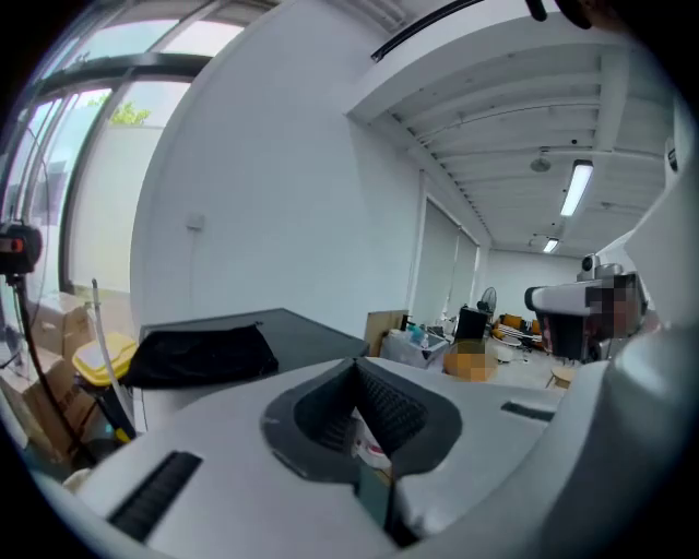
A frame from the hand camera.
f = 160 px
The point at (495, 202) vs the point at (345, 289), which is nearer the lens? -> The point at (345, 289).
the depth at the point at (426, 132)? -> Maybe 1.36 m.
If I'm looking through this camera, how far away is the point at (445, 171)? -> It's roughly 1.95 m from the lens.
Which is closer to where the photo was taken from, the point at (412, 186) or the point at (498, 270)? -> It looks like the point at (412, 186) is nearer.
What's the camera depth reading for the point at (281, 286)? -> About 1.03 m from the camera.
Length of the straight line joining the point at (445, 171) and the point at (426, 132)? -> Straight line: 0.79 m.
